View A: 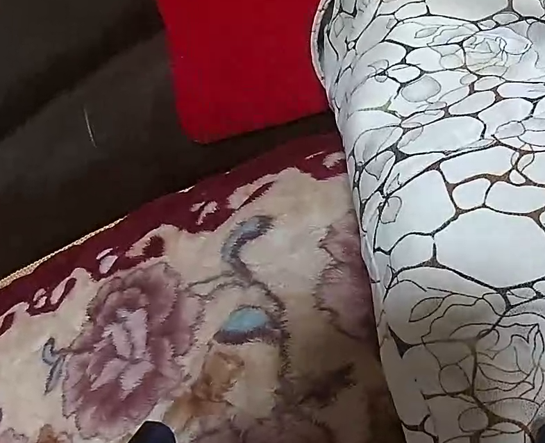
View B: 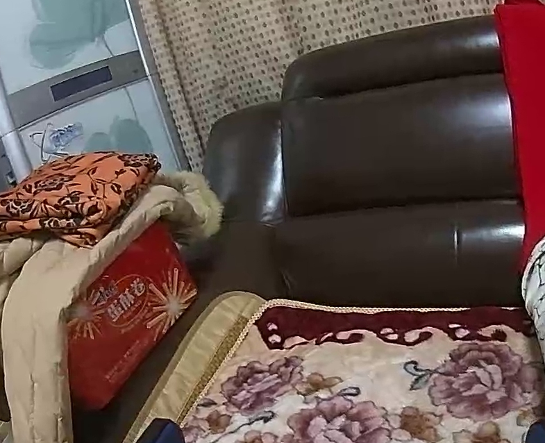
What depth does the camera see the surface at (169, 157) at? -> approximately 45.6 in
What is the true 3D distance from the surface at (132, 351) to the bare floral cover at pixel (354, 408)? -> approximately 13.5 in
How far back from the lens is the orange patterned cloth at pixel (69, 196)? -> approximately 22.0 in
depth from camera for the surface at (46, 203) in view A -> approximately 16.4 in
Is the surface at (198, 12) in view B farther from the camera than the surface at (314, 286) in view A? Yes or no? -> yes
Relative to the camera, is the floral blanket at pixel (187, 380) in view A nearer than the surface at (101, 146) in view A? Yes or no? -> yes
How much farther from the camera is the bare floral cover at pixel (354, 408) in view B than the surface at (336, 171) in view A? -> 6.5 in
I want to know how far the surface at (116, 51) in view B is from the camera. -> approximately 40.1 in
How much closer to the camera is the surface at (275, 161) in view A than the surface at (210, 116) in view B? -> 33.0 in
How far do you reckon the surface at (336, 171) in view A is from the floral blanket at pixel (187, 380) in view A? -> approximately 6.8 in
